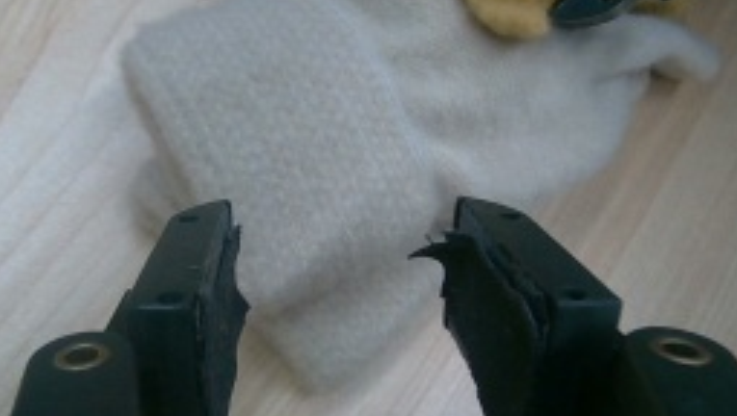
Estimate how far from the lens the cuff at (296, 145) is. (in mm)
139 mm
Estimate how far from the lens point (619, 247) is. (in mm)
203 mm
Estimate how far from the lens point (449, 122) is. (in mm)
161 mm
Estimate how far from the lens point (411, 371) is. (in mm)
168 mm
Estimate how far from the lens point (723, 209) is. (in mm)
221 mm
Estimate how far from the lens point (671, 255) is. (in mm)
207 mm
